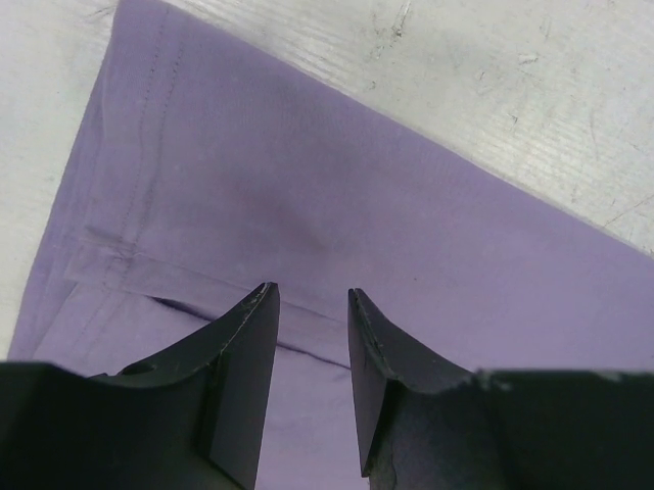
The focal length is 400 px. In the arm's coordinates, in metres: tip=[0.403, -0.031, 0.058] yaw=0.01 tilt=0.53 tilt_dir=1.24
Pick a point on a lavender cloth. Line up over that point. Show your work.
Lavender cloth: pixel (223, 174)
Spot straight below the gripper: (298, 255)
Gap right in the picture ≈ -0.031 m
Gap up in the picture ≈ 0.039 m
Picture right, in the arm's axes = (cos(yaw), sin(yaw)) = (cos(0.01), sin(0.01)) = (1.000, 0.010)
Picture up, in the arm's axes = (-sin(yaw), cos(yaw)) = (-0.010, 1.000)
Move = gap right × picture right + gap up × picture up = -0.031 × (1.000, 0.010) + 0.039 × (-0.010, 1.000) = (-0.031, 0.039) m
Goal = tip + move = (0.403, -0.031) + (-0.031, 0.039) = (0.372, 0.008) m
Distance to move = √((-0.031)² + 0.039²) = 0.050 m
Lined up before moving (within 0.02 m)? 0.050 ≥ 0.02, so no
